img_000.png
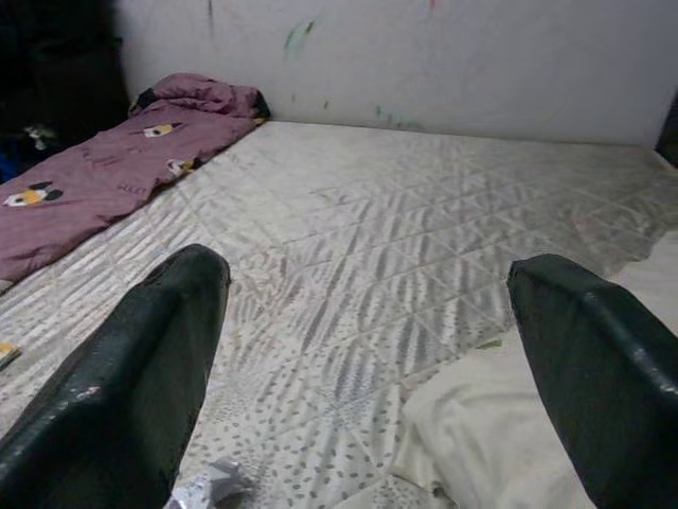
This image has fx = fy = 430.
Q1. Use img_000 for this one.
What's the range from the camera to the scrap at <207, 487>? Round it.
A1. Roughly 40 cm

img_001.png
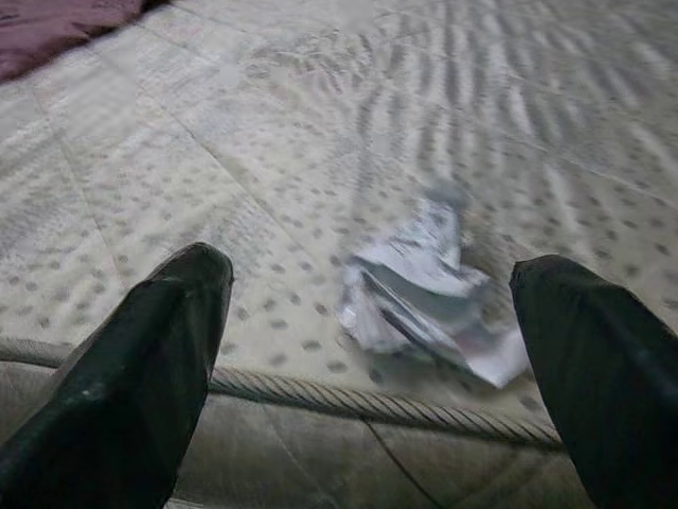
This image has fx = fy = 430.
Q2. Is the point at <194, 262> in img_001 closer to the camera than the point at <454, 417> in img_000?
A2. Yes

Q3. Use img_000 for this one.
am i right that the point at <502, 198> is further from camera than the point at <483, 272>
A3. Yes

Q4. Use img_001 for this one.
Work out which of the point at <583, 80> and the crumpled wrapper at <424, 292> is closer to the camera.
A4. The crumpled wrapper at <424, 292>

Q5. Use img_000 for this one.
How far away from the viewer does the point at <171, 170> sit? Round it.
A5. Roughly 109 cm

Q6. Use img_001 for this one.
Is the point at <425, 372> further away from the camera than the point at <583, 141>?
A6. No

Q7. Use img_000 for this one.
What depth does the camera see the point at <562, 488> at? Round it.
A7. Roughly 32 cm

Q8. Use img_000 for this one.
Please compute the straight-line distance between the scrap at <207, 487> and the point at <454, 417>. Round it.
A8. Roughly 24 cm

